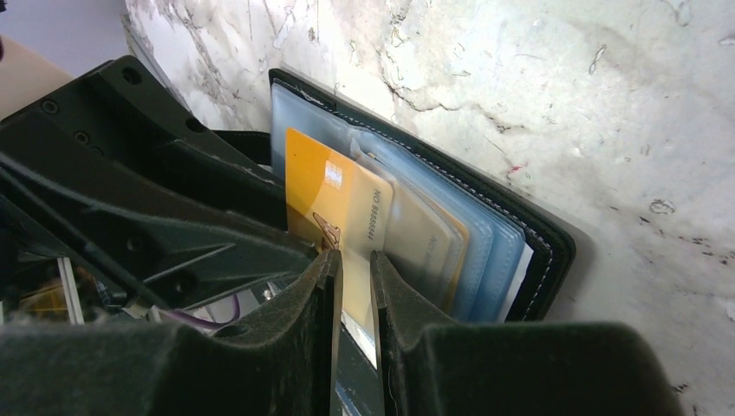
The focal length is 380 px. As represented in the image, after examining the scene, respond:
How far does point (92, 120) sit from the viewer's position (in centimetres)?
15.7

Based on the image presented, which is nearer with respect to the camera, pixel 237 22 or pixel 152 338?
pixel 152 338

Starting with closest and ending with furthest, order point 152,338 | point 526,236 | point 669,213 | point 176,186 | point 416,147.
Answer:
point 152,338 < point 669,213 < point 526,236 < point 416,147 < point 176,186

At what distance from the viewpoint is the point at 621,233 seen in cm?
8.2

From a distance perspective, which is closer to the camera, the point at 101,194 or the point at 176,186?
the point at 101,194

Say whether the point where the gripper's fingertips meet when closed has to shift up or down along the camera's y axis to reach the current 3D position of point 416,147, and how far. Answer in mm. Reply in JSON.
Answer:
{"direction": "up", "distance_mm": 39}

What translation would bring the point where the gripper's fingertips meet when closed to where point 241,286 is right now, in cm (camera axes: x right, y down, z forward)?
(-5.3, 1.6, 2.2)

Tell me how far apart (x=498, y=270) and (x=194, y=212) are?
4.41 inches

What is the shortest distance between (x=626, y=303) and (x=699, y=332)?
13mm

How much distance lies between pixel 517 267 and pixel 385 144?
2.31 inches

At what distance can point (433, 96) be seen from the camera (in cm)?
11.3

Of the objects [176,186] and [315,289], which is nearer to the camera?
[315,289]

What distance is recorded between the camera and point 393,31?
117 mm

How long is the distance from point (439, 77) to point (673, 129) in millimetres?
59

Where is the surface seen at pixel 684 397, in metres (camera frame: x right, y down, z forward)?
(0.069, 0.041, 0.081)

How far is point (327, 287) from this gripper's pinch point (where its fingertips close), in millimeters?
40

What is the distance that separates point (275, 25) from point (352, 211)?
0.101 metres

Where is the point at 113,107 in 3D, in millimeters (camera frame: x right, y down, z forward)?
(-112, -45, 162)

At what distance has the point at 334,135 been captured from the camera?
0.148 m

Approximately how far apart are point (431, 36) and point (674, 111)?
6.3 centimetres

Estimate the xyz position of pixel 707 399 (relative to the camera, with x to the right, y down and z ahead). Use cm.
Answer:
(7.0, 3.9, 7.8)

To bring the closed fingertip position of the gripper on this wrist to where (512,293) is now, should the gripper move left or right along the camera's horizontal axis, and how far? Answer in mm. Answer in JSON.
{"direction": "right", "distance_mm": 44}

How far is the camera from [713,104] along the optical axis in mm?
63

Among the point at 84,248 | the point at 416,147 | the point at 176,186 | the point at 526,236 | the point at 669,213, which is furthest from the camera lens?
the point at 176,186

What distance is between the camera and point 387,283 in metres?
0.104

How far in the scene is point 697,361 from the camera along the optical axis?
77 millimetres

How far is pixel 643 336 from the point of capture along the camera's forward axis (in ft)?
0.276
